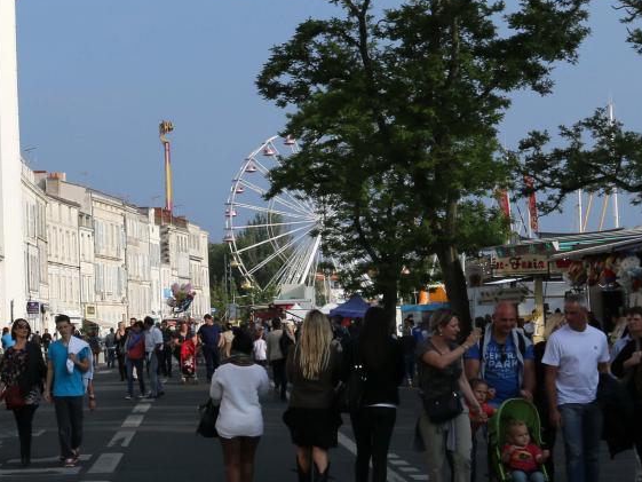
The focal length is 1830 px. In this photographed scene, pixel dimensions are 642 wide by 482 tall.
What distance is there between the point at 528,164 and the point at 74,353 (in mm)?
22239

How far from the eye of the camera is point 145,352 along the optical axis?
40.1m

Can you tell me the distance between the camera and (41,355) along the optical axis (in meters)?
20.7

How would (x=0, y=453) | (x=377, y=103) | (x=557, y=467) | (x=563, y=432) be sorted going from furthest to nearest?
(x=377, y=103)
(x=0, y=453)
(x=557, y=467)
(x=563, y=432)

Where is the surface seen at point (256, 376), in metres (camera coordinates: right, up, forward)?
(-0.52, -1.10, 14.97)

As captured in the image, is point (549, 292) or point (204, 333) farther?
point (549, 292)

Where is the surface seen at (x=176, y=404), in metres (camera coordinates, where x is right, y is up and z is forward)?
(-2.89, -3.29, 36.68)

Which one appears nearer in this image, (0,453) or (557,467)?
(557,467)

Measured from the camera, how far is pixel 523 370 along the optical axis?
1431cm

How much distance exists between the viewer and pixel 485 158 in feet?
131

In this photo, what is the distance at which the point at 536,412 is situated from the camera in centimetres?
1399

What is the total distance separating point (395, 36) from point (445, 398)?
2722 cm

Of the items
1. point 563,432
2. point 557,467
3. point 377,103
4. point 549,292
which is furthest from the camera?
point 549,292

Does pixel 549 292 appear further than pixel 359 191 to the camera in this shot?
Yes

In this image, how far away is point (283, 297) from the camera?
256 ft

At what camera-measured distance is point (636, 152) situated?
40661 millimetres

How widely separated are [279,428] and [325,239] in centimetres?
2708

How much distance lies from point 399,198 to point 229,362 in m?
26.7

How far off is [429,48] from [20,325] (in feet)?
66.2

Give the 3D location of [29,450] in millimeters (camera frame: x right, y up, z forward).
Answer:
(-3291, -2369, 20489)

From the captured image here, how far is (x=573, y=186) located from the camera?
135 feet

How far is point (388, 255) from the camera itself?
168ft

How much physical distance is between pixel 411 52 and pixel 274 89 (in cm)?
334
